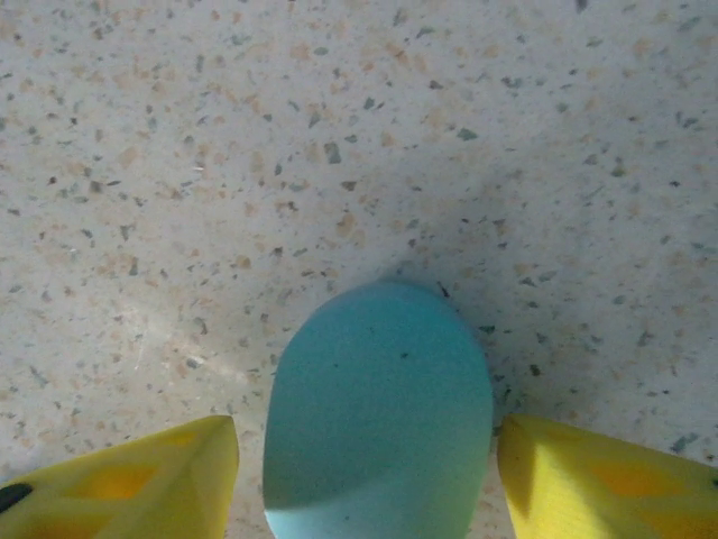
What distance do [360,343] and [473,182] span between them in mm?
41

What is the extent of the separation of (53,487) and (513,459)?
77 millimetres

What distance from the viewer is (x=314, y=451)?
3.11 inches

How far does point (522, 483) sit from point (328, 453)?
0.036m

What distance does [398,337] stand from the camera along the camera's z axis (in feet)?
0.265

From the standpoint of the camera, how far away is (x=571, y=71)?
8.5 cm

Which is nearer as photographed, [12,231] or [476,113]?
[476,113]

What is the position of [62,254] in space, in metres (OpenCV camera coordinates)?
(-0.075, -0.005, 0.109)

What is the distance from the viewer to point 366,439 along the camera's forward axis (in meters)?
0.079

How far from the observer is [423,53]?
8.9cm

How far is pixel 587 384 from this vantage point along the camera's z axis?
0.094 metres

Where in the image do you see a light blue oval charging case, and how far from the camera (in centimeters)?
(378, 410), 7.9 centimeters

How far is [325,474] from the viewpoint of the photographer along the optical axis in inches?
3.10

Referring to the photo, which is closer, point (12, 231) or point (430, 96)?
point (430, 96)

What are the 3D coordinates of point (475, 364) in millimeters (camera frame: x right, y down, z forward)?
(22, 17, 84)

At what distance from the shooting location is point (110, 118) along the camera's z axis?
0.101 metres

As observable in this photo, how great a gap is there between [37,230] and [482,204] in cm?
10.8
